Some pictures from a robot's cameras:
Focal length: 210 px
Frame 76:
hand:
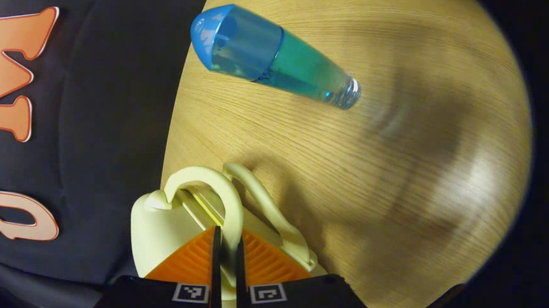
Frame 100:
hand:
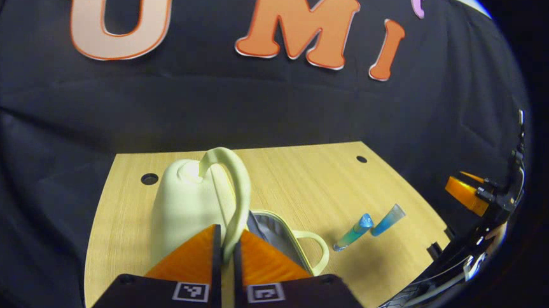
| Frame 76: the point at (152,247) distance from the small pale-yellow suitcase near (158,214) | 4.6 cm |
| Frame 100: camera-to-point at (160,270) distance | 7.4 cm |
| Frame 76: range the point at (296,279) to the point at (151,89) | 58.3 cm |
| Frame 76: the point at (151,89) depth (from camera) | 45.9 cm |
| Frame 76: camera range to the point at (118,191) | 49.1 cm |
